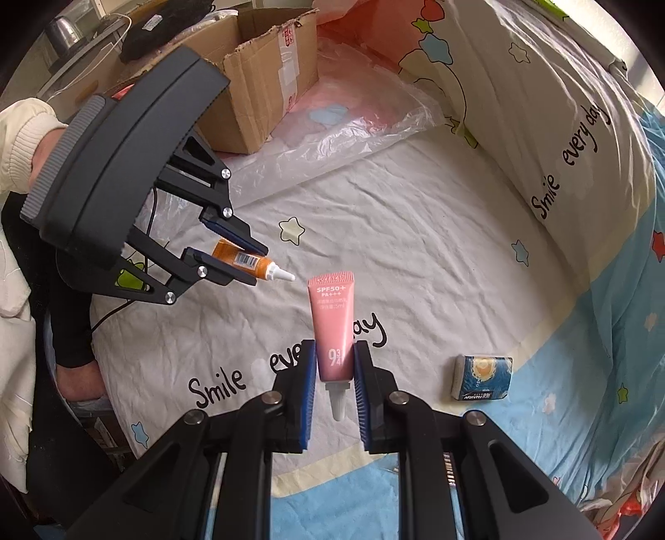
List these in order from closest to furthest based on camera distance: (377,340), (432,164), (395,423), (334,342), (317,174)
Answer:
(395,423) → (334,342) → (377,340) → (317,174) → (432,164)

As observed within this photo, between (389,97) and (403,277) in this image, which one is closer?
(403,277)

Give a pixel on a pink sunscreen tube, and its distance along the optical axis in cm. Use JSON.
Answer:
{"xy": [333, 320], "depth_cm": 12.1}

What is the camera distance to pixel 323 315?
0.122m

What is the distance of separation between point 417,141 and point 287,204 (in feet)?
0.670

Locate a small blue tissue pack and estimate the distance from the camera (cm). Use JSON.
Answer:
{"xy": [482, 376], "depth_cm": 20.3}

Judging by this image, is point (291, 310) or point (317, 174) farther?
point (317, 174)

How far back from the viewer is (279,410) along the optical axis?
75 mm

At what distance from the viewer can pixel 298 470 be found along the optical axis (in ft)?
0.657

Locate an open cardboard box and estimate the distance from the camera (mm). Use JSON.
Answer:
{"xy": [266, 71], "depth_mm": 213}

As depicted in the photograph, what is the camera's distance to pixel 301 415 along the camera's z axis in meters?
0.073

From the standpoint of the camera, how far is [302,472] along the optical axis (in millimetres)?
200

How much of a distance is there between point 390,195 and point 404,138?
11.0 cm

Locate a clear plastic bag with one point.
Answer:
[353, 125]

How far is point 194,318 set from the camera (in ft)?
0.799

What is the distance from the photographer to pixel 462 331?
23.6 centimetres

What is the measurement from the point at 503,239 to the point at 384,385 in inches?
10.84

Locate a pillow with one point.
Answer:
(561, 137)

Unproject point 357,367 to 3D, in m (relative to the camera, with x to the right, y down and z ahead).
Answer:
(0.010, 0.034, 0.101)

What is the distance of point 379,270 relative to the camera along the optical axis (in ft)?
0.832

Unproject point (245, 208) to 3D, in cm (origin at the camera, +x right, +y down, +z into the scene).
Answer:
(-10.2, -8.8, 27.5)

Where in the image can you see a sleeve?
(25,125)

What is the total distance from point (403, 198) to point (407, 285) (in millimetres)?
105
